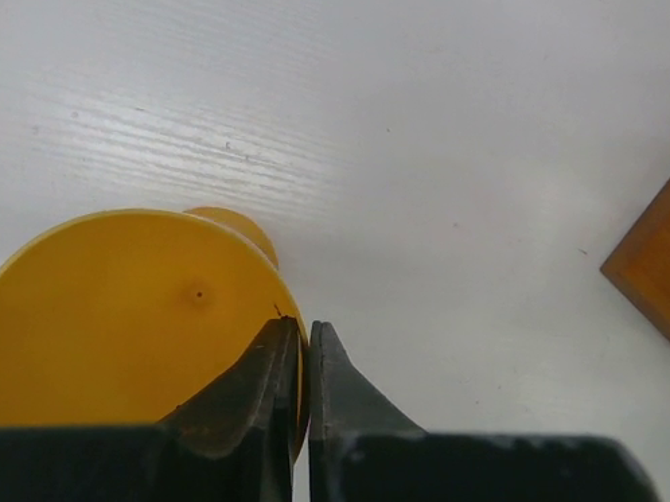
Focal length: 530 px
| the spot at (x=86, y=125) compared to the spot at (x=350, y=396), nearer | spot at (x=350, y=396) |
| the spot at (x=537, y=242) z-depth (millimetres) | 330 |
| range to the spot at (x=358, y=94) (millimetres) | 300 |
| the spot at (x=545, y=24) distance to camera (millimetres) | 322 |
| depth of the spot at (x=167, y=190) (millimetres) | 281 |
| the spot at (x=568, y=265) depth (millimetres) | 336 |
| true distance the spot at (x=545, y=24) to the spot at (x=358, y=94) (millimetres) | 126 |
